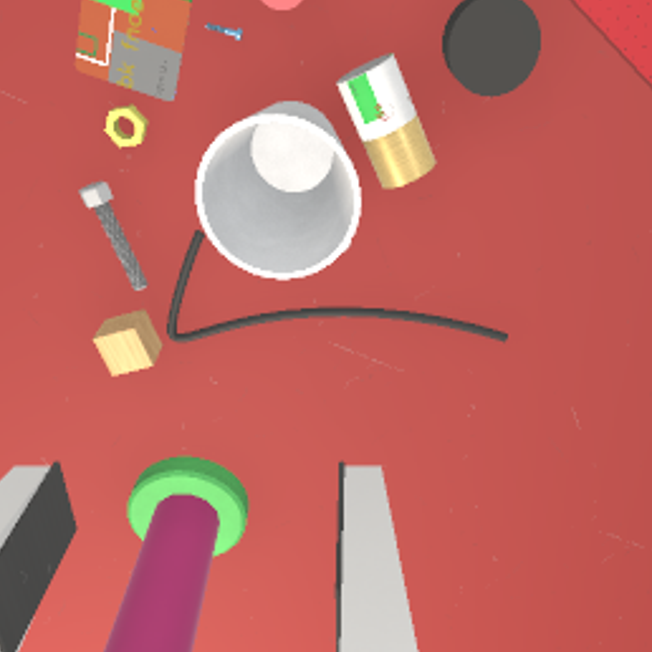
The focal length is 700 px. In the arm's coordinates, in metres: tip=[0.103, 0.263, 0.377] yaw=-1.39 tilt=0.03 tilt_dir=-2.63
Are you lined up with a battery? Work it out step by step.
Battery: pixel (387, 122)
Where the gripper would land: (297, 140)
Offset right in the image: about 0.050 m
Offset up in the image: about 0.015 m
Image right, in the arm's axes = (cos(yaw), sin(yaw)) = (cos(-1.39), sin(-1.39)) = (0.180, -0.984)
Image up, in the arm's axes = (-sin(yaw), cos(yaw)) = (0.984, 0.180)
Move = offset right * image right + offset up * image up = 0.050 * (0.180, -0.984) + 0.015 * (0.984, 0.180) = (0.024, -0.046) m
Goal = tip + move = (0.103, 0.263) + (0.024, -0.046) = (0.127, 0.217) m
Length of the move = sqrt(0.024^2 + (-0.046)^2) = 0.052 m
Lined up (within 0.02 m)? 0.052 >= 0.02, so no
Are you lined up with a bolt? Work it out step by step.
Bolt: pixel (99, 203)
Where the gripper would land: (297, 140)
Offset right in the image: about -0.116 m
Offset up in the image: about -0.032 m
Image right, in the arm's axes = (cos(yaw), sin(yaw)) = (cos(-1.39), sin(-1.39)) = (0.180, -0.984)
Image up, in the arm's axes = (-sin(yaw), cos(yaw)) = (0.984, 0.180)
Move = offset right * image right + offset up * image up = -0.116 * (0.180, -0.984) + (-0.032) * (0.984, 0.180) = (-0.052, 0.108) m
Goal = tip + move = (0.103, 0.263) + (-0.052, 0.108) = (0.051, 0.371) m
Length of the move = sqrt((-0.052)^2 + 0.108^2) = 0.120 m
Lined up (within 0.02 m)? 0.120 >= 0.02, so no
